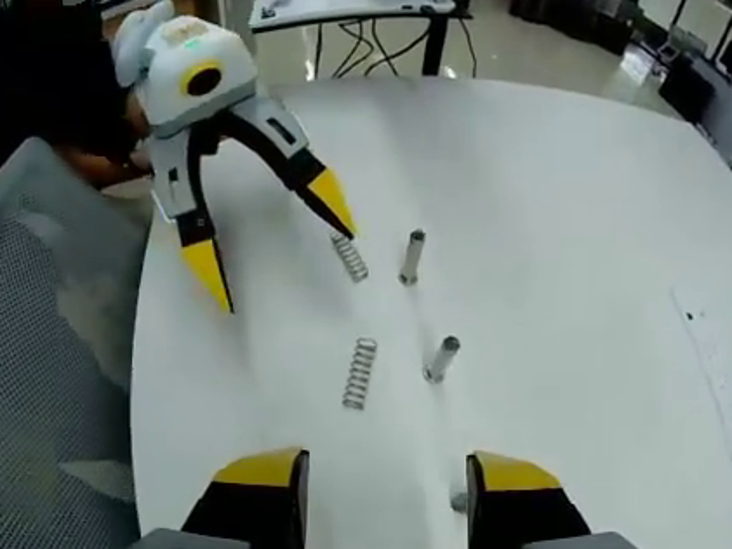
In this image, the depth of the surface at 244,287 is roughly 0.307 m.
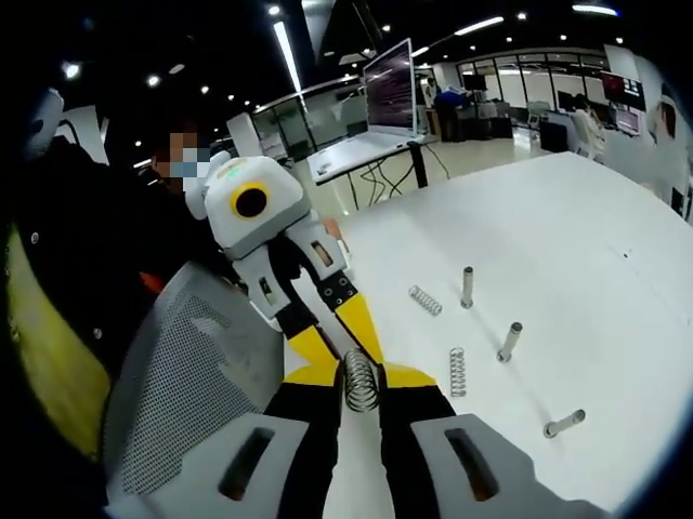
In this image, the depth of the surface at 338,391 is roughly 0.080 m.
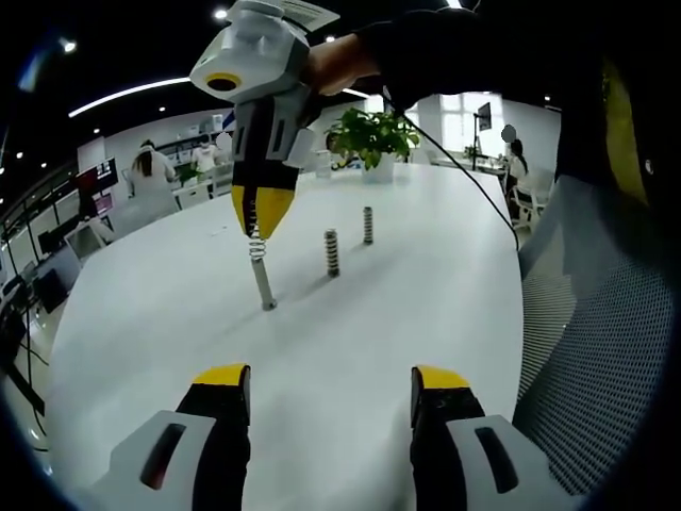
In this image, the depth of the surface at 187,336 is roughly 0.192 m.
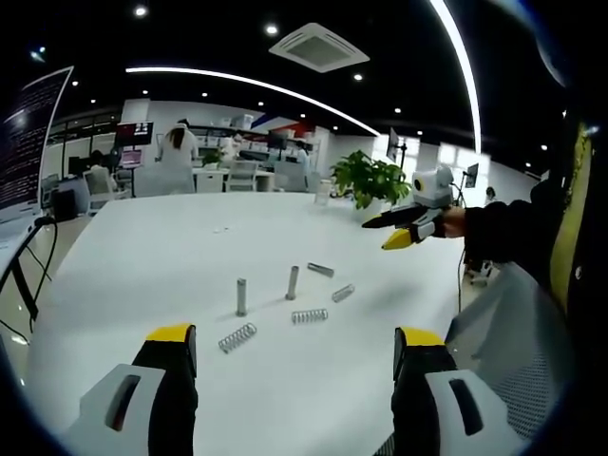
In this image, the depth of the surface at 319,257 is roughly 0.482 m.
